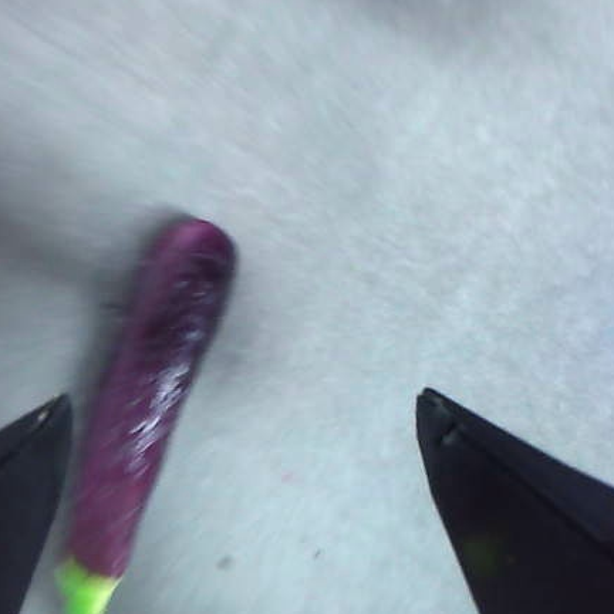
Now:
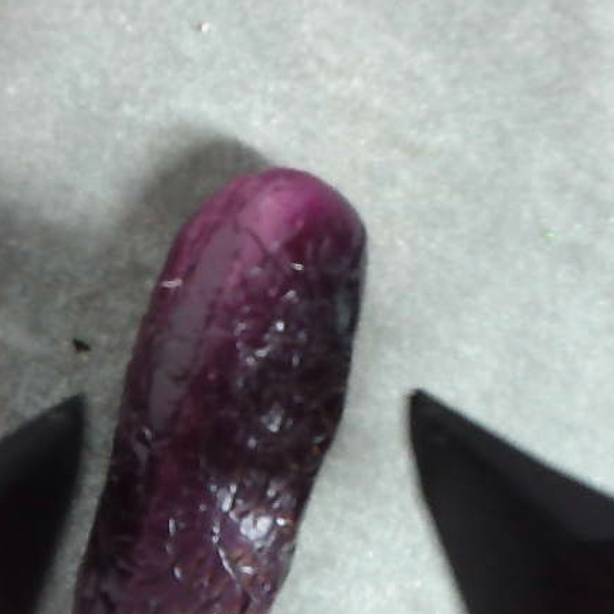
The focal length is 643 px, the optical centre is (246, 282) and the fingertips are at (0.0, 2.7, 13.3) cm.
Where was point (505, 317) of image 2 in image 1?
[328, 308]
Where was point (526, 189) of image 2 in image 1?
[340, 244]
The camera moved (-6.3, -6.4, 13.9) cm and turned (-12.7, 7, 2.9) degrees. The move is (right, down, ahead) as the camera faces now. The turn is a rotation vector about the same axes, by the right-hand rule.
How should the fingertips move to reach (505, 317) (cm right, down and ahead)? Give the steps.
Same point in image 1: (328, 308)
Lens distortion: small
Corrected for the turn = (328, 308) rotated by (12.7, -7, -2.9) degrees = (247, 162)
Shift in x = 247 − 505 = -258 px
Pixels from centre = 247 − 246 = 1 px
Depth = (focal length × move right − pixels from centre × move ahead) / shift = (643 × (-6.3) − 1 × 13.9) / (-258) = (-4050.9 − 13.9) / (-258) = -4064.8 / (-258) = 15.8 cm
Right of the camera = (x − centre x) × depth / focal length = (505 − 246) × 15.8 / 643 = 6.4 cm
Down from the camera = (y − centre y) × depth / focal length = (317 − 282) × 15.8 / 643 = 0.9 cm
From the fingertips = (right, down, depth) − fingertips = (6.4, 0.9, 15.8) − (0.0, 2.7, 13.3) = (6.4, -1.8, 2.5) cm
Between the fingers? no
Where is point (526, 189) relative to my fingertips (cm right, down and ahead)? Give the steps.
Same point in image 1: (340, 244)
Lens distortion: small
Corrected for the turn = (340, 244) rotated by (12.7, -7, -2.9) degrees = (257, 95)
Shift in x = 257 − 526 = -269 px
Pixels from centre = 257 − 246 = 11 px
Depth = (focal length × move right − pixels from centre × move ahead) / shift = (643 × (-6.3) − 11 × 13.9) / (-269) = (-4050.9 − 152.9) / (-269) = -4203.8 / (-269) = 15.6 cm
Right of the camera = (x − centre x) × depth / focal length = (526 − 246) × 15.6 / 643 = 6.8 cm
Down from the camera = (y − centre y) × depth / focal length = (189 − 282) × 15.6 / 643 = -2.3 cm
From the fingertips = (right, down, depth) − fingertips = (6.8, -2.3, 15.6) − (0.0, 2.7, 13.3) = (6.8, -5.0, 2.3) cm
Between the fingers? no
